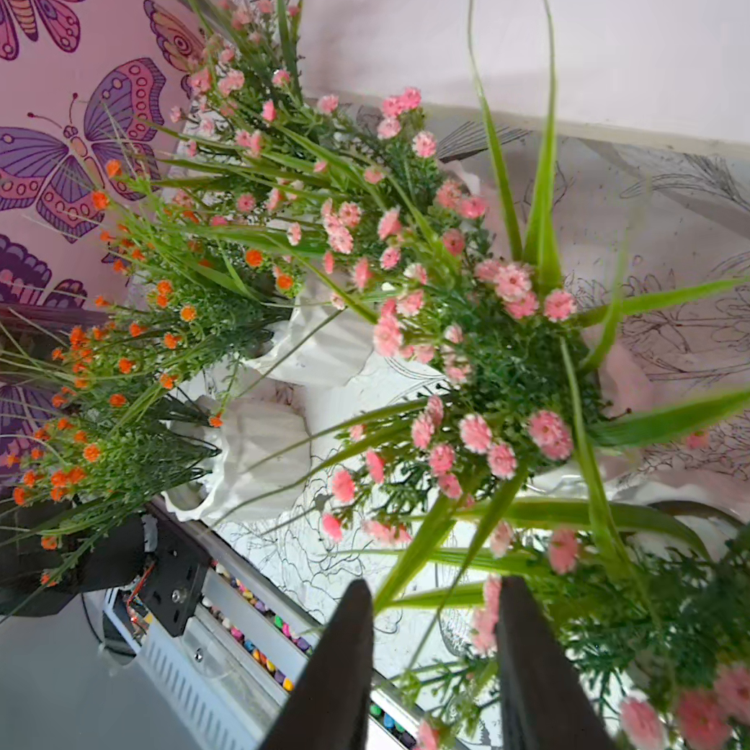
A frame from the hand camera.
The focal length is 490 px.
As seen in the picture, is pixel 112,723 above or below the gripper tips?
Below

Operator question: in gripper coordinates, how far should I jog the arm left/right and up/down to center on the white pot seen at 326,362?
Left 8.0 cm; down 9.3 cm

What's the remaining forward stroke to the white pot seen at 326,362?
25.1 cm

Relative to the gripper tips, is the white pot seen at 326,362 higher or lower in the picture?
Higher

